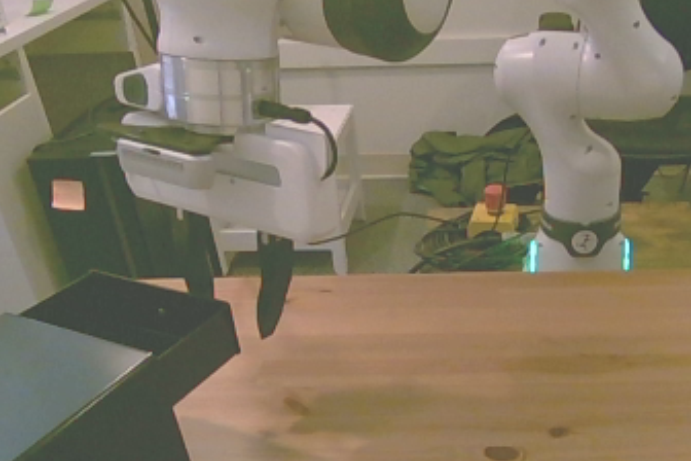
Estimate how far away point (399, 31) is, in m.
0.572
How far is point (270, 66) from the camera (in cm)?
58.4
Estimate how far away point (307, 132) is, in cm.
57.7
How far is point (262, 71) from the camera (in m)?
0.578
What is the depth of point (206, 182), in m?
0.623
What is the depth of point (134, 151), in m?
0.649
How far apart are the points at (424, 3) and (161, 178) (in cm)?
25.2
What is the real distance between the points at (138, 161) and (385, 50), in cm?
22.6
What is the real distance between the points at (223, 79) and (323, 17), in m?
0.087
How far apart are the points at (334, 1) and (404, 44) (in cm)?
5.6
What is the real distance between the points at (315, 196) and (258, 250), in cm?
8.0
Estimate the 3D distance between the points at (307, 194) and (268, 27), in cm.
12.2
